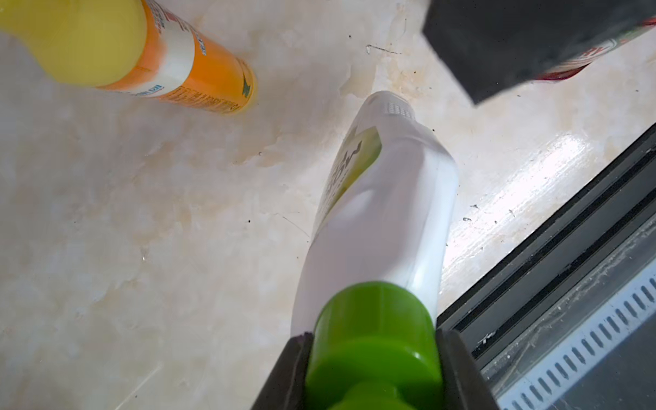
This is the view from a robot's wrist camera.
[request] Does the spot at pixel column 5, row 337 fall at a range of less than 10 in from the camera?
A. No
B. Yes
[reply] A
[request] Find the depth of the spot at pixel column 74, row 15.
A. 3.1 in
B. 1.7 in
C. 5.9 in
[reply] C
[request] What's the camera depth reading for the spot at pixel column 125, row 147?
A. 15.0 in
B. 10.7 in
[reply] A
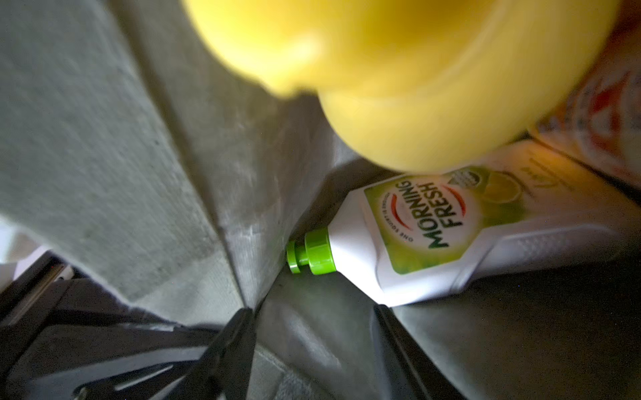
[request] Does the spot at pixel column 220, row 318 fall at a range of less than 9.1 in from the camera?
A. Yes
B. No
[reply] A
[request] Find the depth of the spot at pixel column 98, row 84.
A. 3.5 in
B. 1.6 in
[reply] B
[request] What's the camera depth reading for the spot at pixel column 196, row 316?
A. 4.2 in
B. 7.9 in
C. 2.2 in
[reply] A
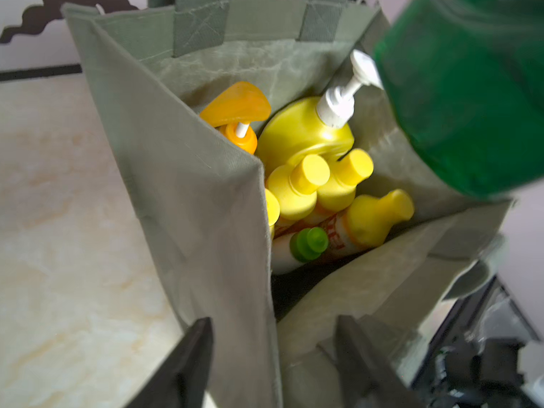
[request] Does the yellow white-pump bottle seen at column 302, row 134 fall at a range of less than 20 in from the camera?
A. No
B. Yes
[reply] B
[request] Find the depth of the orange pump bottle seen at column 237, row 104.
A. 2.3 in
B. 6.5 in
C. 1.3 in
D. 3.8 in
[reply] B
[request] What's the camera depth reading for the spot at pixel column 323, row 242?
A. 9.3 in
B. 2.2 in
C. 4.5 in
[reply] A
